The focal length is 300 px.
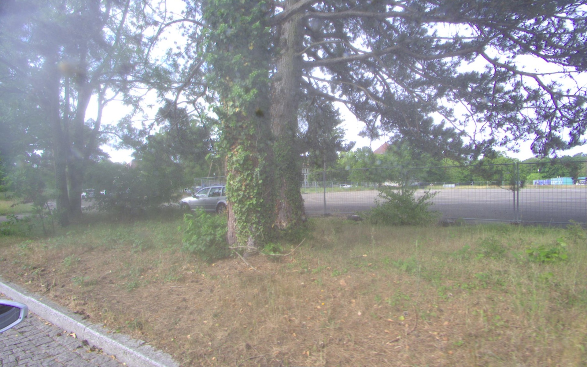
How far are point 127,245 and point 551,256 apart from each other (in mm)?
7414

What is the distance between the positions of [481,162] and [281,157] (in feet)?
20.2

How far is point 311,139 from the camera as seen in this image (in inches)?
553

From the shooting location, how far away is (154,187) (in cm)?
1076

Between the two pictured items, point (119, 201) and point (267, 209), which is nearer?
point (267, 209)

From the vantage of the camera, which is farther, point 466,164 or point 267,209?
point 466,164

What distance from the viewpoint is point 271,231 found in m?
4.86

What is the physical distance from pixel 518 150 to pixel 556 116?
3.24 feet

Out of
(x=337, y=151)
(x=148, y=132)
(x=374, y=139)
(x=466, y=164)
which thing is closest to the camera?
(x=466, y=164)

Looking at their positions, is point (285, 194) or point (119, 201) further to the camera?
point (119, 201)

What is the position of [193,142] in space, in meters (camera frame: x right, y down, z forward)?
(-3.90, -1.72, 11.62)

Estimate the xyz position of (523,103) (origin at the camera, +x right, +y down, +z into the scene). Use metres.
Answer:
(5.29, -1.90, 6.91)

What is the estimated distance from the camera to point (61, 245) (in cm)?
607

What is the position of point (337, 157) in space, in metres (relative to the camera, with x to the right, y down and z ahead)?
(2.13, -1.49, 14.48)

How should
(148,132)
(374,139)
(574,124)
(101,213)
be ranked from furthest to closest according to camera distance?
1. (374,139)
2. (101,213)
3. (148,132)
4. (574,124)

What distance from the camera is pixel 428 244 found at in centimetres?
567

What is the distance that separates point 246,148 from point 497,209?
52.1 feet

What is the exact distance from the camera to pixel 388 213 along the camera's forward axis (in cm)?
997

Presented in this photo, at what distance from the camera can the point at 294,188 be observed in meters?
6.93

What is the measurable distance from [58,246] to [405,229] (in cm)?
821

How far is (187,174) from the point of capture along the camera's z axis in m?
11.8

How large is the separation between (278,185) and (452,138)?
6058mm

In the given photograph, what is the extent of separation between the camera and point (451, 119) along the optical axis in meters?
8.84
